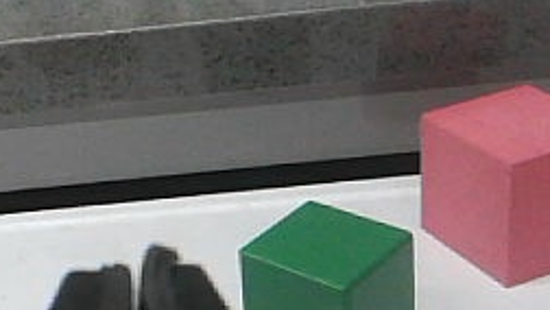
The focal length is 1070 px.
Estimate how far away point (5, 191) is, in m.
0.58
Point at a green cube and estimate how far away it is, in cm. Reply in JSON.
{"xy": [328, 273], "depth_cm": 39.7}
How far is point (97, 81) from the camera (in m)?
0.54
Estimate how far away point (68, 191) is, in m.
0.58
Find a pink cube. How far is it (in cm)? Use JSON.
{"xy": [520, 164], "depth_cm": 44.1}
